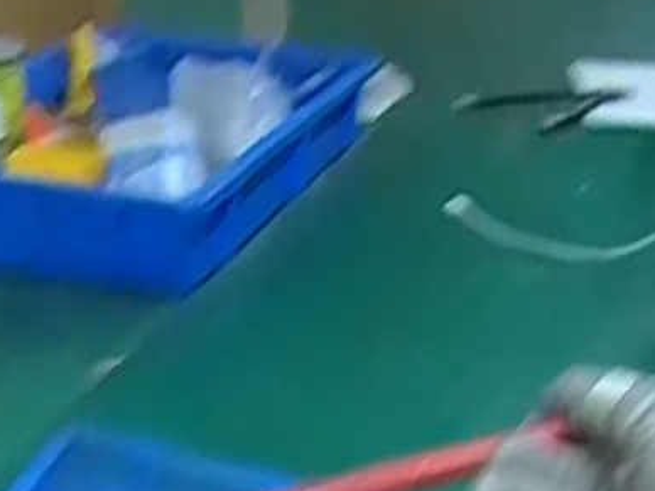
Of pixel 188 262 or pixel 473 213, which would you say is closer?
pixel 188 262

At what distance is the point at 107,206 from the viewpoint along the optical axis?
0.907 m

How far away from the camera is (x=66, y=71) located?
124.6 centimetres

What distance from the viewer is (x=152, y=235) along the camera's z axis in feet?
2.965

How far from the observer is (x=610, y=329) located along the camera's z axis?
91.8 centimetres

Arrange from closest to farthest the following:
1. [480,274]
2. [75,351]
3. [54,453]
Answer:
[54,453]
[75,351]
[480,274]

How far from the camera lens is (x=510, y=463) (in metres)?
0.393

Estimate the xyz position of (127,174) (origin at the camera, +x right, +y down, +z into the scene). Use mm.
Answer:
(-138, -48, 924)

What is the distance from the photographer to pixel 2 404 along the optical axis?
29.67 inches

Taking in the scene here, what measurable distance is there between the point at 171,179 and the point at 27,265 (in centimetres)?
11.5

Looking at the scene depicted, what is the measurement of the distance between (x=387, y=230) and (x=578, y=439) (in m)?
0.596

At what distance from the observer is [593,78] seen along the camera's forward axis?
1.477 meters

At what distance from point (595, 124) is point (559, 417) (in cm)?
98.6

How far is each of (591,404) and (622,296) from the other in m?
0.524

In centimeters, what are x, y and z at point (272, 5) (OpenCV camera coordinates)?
(-6.1, -26.8, 150.4)

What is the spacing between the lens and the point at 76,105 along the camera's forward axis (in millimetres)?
1227

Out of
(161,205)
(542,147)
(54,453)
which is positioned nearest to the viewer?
(54,453)

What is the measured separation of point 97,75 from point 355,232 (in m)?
0.375

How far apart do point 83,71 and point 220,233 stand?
0.365 meters

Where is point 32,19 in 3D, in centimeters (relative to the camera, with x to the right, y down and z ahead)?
(-33.5, -25.6, 154.3)

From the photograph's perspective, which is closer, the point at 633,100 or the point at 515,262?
the point at 515,262

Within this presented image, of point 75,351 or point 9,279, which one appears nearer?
point 75,351

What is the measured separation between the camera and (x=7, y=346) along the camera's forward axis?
0.824 m
